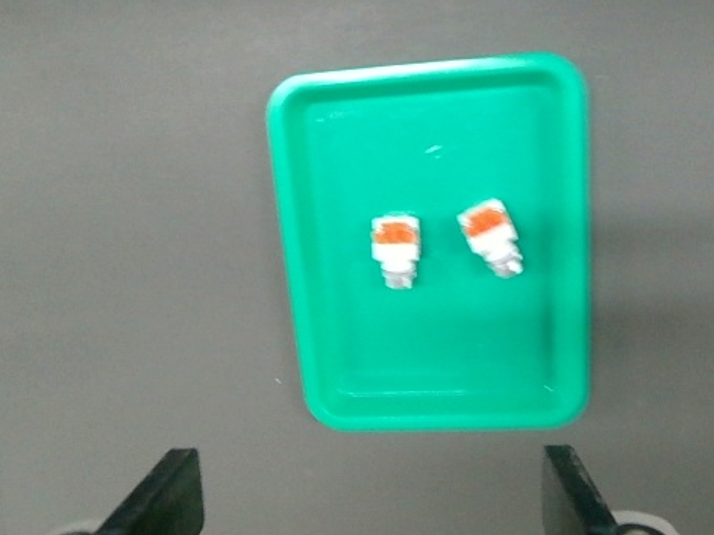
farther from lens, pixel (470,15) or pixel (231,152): pixel (231,152)
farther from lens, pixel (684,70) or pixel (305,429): pixel (305,429)
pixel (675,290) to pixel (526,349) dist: 14.4 cm
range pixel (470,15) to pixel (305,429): 42.8 cm
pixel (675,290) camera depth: 50.5 cm
